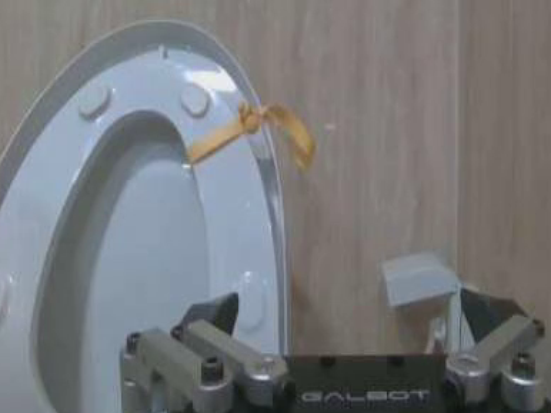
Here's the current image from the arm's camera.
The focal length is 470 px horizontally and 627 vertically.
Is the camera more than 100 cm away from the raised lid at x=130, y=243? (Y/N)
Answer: N
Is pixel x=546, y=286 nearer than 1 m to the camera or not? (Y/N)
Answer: Y
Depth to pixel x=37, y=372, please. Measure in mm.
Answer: 564 mm
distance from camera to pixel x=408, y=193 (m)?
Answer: 0.807 m
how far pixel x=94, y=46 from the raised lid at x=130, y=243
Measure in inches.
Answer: 8.3 in
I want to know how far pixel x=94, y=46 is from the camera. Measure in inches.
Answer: 25.9 in
